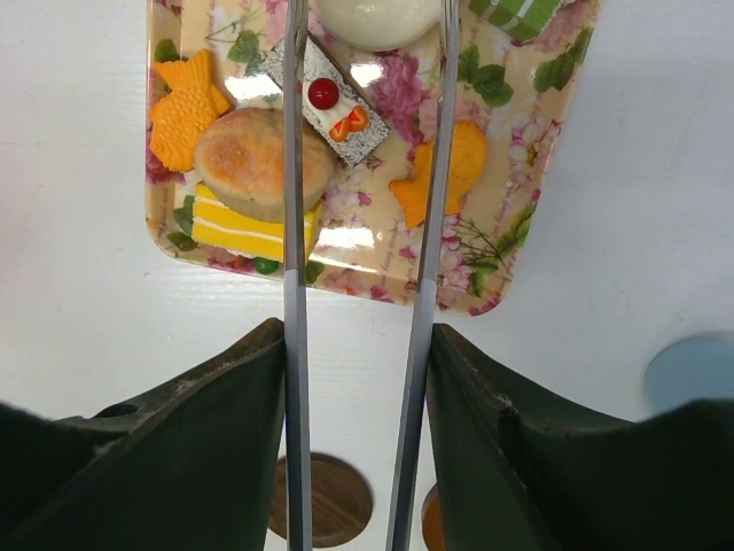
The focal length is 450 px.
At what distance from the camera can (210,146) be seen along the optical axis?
207 millimetres

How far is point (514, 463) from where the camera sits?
6.2 cm

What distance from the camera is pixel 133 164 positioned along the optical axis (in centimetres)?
26.2

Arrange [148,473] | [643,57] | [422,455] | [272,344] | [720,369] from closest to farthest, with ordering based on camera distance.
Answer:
[148,473] < [272,344] < [643,57] < [720,369] < [422,455]

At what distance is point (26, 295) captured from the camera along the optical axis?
0.30 m

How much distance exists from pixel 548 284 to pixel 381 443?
0.526 feet

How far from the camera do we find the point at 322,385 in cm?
30.7

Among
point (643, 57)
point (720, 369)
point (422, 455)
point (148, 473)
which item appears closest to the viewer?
point (148, 473)

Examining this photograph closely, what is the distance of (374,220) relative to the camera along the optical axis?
26.2 cm

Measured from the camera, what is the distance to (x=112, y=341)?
307 mm

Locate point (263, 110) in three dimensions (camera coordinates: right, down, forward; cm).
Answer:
(-5.1, -8.1, 22.5)

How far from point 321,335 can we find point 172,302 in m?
0.10

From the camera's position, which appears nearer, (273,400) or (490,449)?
(490,449)

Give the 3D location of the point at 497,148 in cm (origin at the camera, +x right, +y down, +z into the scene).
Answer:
(7.2, -6.7, 24.4)

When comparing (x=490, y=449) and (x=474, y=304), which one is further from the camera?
(x=474, y=304)

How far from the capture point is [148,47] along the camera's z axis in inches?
8.84

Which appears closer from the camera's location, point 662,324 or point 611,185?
point 611,185

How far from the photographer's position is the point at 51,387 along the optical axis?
1.065ft

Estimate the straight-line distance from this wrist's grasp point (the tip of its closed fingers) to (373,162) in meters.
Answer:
0.13

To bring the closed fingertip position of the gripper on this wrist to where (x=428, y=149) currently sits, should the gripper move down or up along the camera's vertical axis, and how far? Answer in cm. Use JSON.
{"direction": "up", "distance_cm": 8.2}

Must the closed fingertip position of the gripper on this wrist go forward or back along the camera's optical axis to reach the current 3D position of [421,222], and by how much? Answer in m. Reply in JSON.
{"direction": "forward", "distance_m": 0.112}

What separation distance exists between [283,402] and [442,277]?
16.0cm

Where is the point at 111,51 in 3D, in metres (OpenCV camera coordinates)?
(-0.136, -0.119, 0.241)

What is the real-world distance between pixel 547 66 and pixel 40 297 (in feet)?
1.12

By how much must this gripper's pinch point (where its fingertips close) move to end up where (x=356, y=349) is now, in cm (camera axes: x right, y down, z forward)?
(-0.3, 3.2, 14.6)

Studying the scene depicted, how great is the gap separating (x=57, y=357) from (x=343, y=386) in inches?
8.00

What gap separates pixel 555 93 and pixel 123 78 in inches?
9.10
